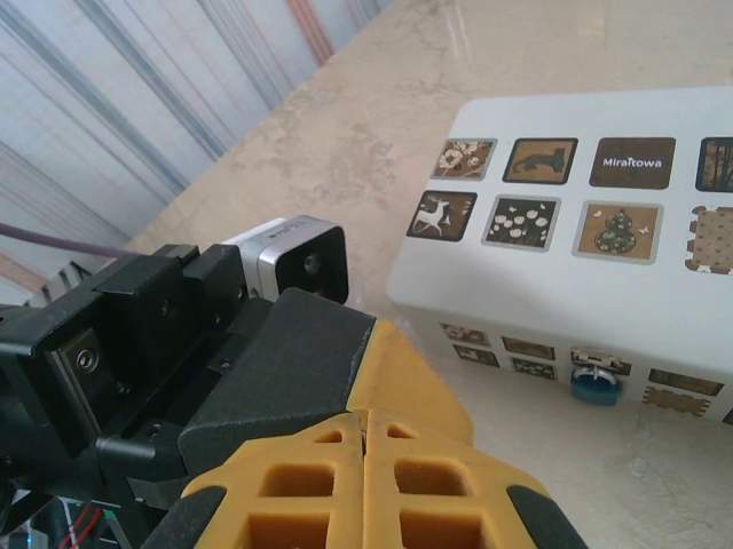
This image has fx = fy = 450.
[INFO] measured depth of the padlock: 0.248 m
